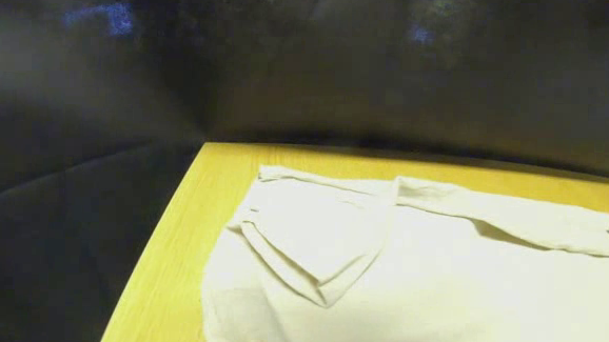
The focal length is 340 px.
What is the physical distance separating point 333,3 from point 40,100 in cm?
27.5

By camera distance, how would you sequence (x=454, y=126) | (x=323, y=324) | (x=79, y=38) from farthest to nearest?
(x=454, y=126), (x=79, y=38), (x=323, y=324)

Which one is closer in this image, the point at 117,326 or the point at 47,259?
the point at 117,326

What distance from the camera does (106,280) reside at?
31.3cm

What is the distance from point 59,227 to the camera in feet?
0.909

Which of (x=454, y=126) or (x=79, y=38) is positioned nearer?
(x=79, y=38)

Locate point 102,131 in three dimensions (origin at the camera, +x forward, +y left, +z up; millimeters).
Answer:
(281, 191, 51)

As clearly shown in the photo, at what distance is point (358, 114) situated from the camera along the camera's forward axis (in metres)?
0.321

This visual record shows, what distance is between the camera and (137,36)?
26.0 cm

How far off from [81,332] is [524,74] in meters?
0.588

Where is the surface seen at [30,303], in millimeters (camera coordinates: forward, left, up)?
(254, 307, -154)

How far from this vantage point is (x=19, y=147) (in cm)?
23.5

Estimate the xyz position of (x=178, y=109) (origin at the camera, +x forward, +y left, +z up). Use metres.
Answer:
(0.313, 0.122, 0.072)

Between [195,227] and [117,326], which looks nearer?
[117,326]

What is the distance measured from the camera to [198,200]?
0.911 feet

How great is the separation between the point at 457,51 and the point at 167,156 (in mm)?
307

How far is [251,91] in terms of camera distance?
0.307m

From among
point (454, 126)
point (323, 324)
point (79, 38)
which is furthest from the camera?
point (454, 126)

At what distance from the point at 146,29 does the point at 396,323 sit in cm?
32.3

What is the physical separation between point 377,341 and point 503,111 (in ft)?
0.953

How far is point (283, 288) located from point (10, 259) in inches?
11.88

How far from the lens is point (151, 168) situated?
322 millimetres

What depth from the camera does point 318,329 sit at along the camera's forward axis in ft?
0.517
